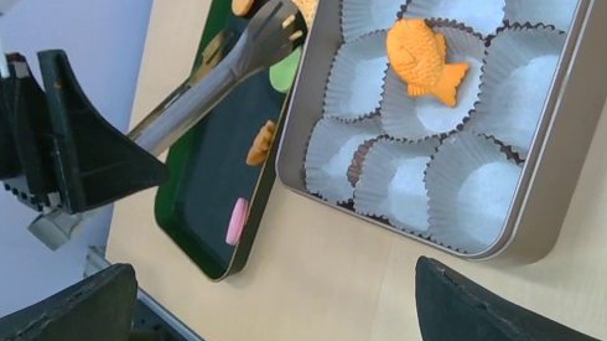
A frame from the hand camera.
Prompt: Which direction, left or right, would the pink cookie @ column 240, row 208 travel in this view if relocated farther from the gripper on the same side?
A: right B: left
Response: B: left

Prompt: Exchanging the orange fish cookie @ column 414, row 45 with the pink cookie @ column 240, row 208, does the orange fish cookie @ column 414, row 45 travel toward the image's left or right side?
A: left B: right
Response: A: left

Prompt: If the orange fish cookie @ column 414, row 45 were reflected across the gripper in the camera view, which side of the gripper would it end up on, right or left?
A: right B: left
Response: B: left

